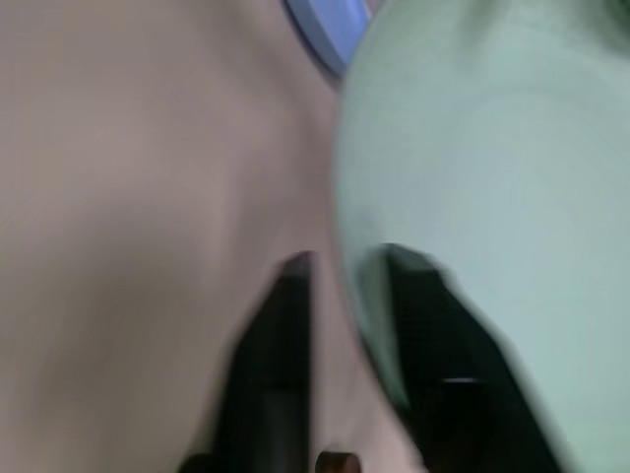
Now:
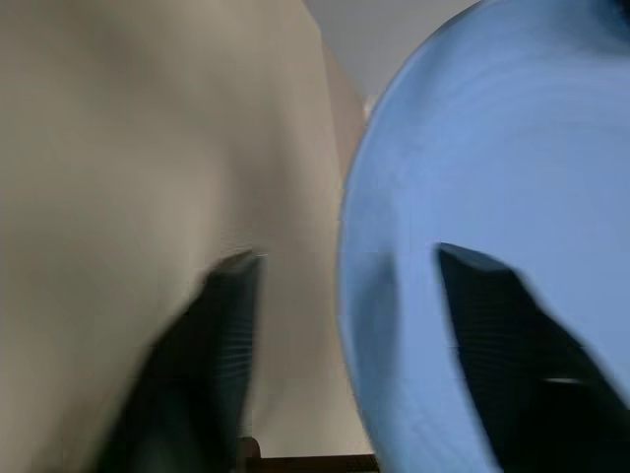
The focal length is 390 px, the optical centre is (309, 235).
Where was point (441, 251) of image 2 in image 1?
on the gripper
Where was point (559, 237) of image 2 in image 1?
out of view
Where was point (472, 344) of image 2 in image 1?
on the gripper
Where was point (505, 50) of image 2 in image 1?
out of view
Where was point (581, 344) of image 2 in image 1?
on the gripper
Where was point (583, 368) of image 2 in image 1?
on the gripper
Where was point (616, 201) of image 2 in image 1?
out of view
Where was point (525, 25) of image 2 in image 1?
out of view
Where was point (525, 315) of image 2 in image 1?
on the gripper
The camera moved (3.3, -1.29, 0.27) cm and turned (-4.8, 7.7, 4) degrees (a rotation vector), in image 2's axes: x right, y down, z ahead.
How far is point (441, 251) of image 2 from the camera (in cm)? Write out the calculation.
Match in image 1: it moves with the camera, so can't triangulate
Depth ≈ 9.6 cm
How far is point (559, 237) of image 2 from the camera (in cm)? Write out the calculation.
Match in image 1: out of view, so can't triangulate
Depth ≈ 13.7 cm
